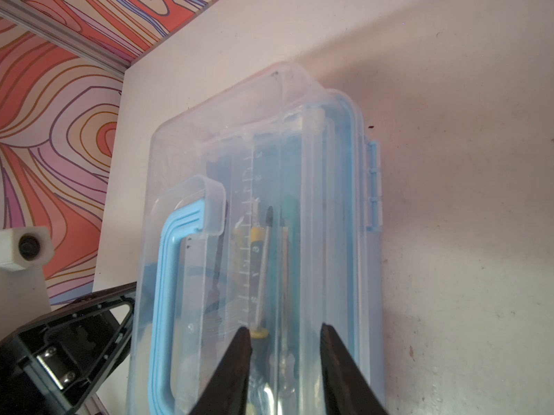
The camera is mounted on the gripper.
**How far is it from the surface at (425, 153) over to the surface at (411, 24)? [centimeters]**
roughly 11 cm

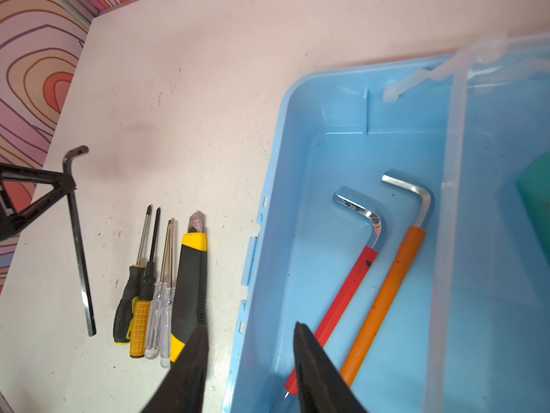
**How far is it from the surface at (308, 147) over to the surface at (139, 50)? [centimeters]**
roughly 38 cm

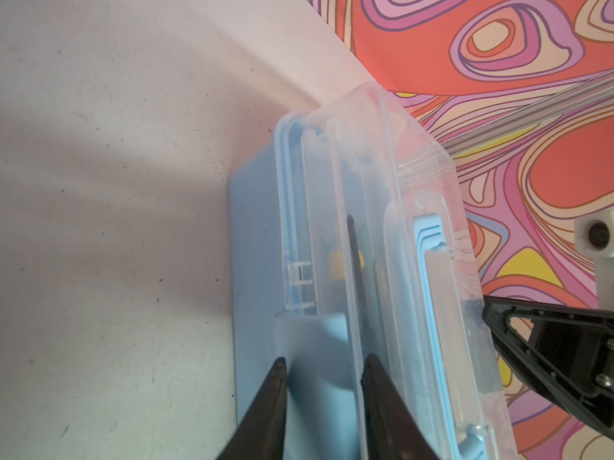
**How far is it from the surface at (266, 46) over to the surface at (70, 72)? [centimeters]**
roughly 18 cm

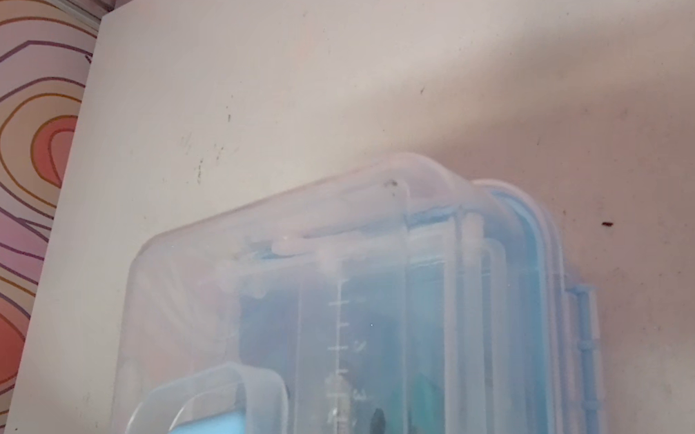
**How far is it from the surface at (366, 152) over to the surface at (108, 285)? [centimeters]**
roughly 33 cm

